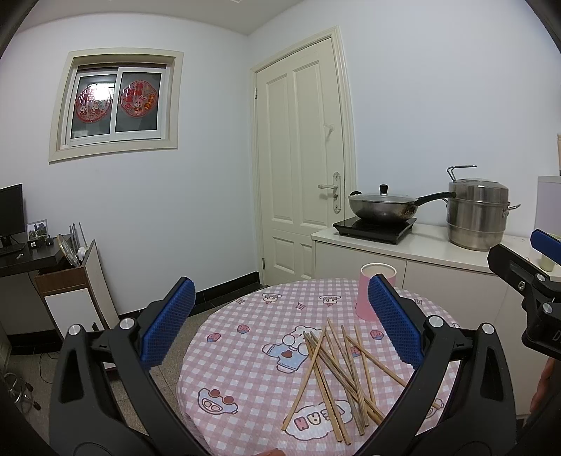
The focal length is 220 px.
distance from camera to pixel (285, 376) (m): 0.274
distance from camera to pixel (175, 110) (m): 1.346
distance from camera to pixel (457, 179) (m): 0.770
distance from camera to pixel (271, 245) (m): 1.832
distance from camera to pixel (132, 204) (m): 1.232
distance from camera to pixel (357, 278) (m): 0.733
